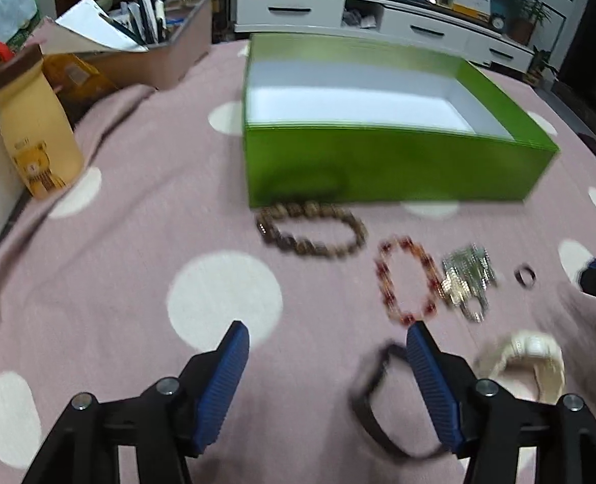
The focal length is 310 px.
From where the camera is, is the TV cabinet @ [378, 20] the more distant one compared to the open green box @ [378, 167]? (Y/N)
Y
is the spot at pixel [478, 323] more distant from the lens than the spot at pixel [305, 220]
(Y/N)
N
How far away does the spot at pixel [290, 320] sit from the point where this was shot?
0.18 metres
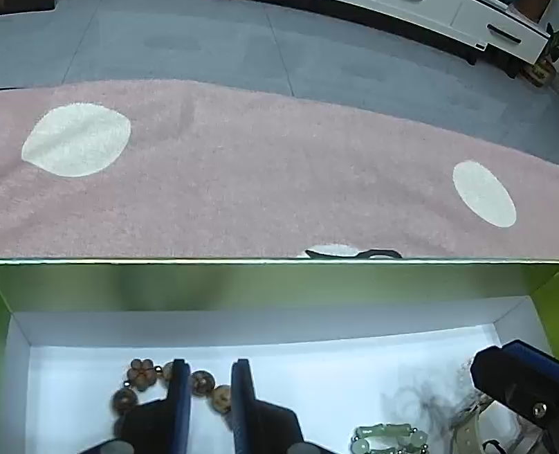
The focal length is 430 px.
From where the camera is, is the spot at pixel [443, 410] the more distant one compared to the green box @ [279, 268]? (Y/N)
Y
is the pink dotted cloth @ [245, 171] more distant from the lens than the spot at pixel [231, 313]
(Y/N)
Y
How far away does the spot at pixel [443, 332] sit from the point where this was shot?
0.23 metres
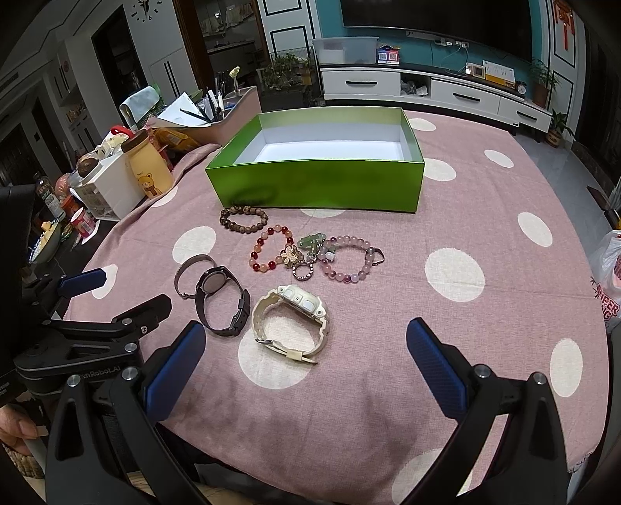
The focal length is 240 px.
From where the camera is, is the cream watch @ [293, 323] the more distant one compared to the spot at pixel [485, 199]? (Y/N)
N
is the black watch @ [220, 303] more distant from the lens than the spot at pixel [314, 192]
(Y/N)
N
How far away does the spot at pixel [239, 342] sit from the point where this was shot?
0.21 metres
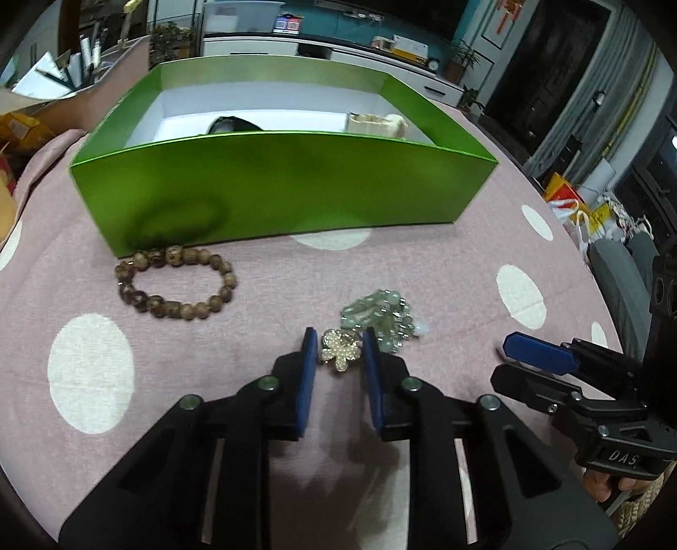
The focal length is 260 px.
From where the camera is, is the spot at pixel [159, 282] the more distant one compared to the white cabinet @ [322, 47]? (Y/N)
N
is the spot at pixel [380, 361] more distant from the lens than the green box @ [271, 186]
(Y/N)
N
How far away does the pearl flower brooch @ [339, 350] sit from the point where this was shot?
0.12 metres
